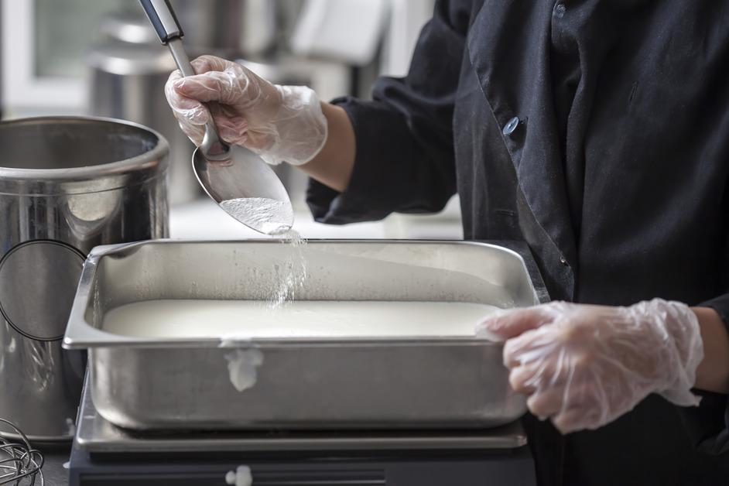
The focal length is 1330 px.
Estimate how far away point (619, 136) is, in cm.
104.4
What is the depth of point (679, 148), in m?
1.030
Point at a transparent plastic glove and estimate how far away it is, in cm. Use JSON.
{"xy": [598, 357], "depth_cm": 88.3}
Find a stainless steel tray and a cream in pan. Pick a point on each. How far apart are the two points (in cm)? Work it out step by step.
Stainless steel tray: at (303, 364), depth ≈ 88.1 cm
Cream in pan: at (294, 318), depth ≈ 107.2 cm
Difference across the image ≈ 2.5 cm
Depth difference = 107.2 - 88.1 = 19.1 cm
Distance = √(difference across the image² + depth difference²) = √(2.5² + 19.1²) = 19.3 cm
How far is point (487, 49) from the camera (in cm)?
113.4
